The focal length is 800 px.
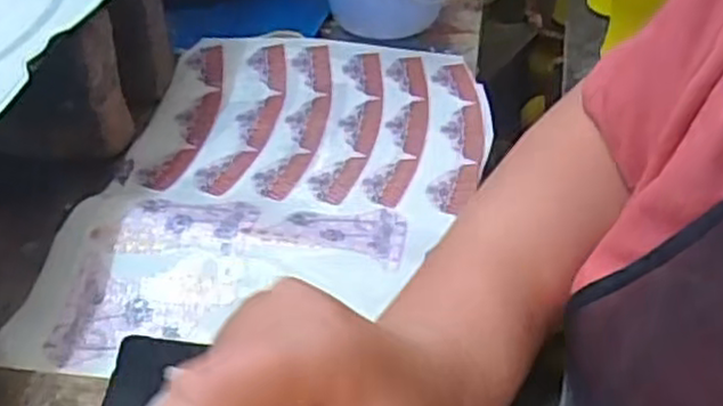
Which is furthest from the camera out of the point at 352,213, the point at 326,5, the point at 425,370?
the point at 326,5

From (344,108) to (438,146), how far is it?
0.317 ft

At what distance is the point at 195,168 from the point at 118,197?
6.8cm

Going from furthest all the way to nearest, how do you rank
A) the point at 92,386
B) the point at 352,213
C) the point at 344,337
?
the point at 352,213
the point at 92,386
the point at 344,337

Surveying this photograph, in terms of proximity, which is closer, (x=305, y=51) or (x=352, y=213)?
(x=352, y=213)

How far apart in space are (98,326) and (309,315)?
0.31 metres

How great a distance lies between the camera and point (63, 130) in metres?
0.61

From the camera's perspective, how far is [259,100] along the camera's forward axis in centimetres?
70.0

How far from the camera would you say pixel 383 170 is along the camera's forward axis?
0.62 meters

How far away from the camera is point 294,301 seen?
0.23 meters

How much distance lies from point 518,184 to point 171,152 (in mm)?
348

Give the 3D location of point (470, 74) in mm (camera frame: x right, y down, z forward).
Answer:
(99, -117, 725)

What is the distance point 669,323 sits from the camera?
0.25 metres

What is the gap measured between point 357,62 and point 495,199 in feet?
1.27

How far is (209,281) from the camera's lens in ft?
1.68

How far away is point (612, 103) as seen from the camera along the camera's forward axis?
1.197 feet

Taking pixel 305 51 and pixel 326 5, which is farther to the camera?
pixel 326 5

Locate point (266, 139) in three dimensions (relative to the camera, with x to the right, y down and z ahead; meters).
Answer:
(-0.078, -0.052, 0.655)

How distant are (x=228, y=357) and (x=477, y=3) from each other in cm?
70.5

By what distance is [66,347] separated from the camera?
1.600 feet

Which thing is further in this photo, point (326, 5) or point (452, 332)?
point (326, 5)

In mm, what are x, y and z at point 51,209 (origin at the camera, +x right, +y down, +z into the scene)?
(-227, 4, 590)

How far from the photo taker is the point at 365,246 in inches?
20.71
